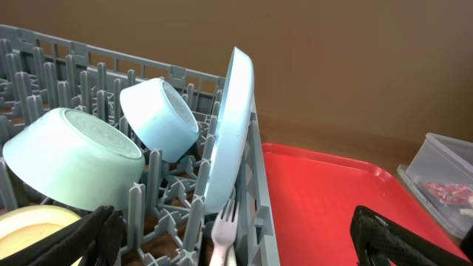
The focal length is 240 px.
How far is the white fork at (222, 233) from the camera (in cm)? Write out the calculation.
Physical span ~ 2.3 cm
Edge pixels: (212, 232), (235, 235)
Apparent span = sqrt((235 - 212)**2 + (235 - 232)**2) = 23 px
Depth = focal length * physical span / apparent span = 240 * 2.3 / 23 = 24.0 cm
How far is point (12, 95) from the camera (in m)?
0.391
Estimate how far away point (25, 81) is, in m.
0.358
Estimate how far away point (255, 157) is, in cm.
26.7
